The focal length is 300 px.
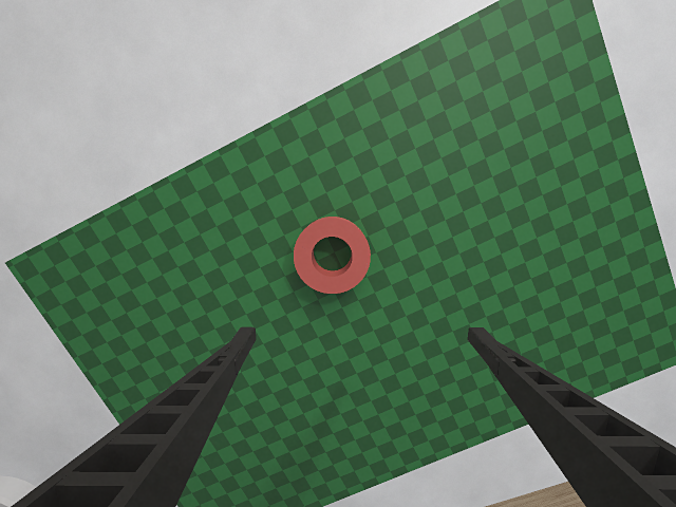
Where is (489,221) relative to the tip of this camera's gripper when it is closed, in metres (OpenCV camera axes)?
(0.113, -0.066, 0.099)

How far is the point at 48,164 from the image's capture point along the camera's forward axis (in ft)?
0.792

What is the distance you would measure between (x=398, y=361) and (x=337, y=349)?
2.23 inches

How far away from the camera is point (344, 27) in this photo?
22.3cm

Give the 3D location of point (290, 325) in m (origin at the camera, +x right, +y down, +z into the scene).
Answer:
(-0.041, 0.064, 0.266)

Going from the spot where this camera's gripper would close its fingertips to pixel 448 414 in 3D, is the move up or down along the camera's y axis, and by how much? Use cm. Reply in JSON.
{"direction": "down", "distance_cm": 11.1}

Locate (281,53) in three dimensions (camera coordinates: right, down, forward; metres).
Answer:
(-0.042, -0.150, 0.226)

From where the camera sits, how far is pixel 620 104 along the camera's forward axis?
232 mm

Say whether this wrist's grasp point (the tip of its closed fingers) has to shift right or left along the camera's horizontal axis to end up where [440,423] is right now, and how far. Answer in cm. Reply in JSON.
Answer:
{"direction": "right", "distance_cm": 8.5}

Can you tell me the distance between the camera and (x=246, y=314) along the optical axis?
26.4 centimetres

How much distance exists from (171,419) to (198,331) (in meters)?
0.196

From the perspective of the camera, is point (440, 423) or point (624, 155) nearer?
point (624, 155)

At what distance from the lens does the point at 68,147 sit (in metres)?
0.239

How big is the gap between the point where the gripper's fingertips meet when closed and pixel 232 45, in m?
0.227

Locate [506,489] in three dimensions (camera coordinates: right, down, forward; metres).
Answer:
(0.166, 0.233, 0.299)

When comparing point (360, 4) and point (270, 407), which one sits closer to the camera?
point (360, 4)

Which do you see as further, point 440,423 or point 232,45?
point 440,423

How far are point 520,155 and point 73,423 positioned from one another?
46.3 cm

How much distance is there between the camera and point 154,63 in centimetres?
22.7

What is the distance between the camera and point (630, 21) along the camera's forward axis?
0.726 ft

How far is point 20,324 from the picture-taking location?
267 millimetres

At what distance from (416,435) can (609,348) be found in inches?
7.51

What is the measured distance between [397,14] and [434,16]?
0.089ft

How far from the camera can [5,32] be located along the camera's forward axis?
224 mm

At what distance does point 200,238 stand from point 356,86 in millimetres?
174
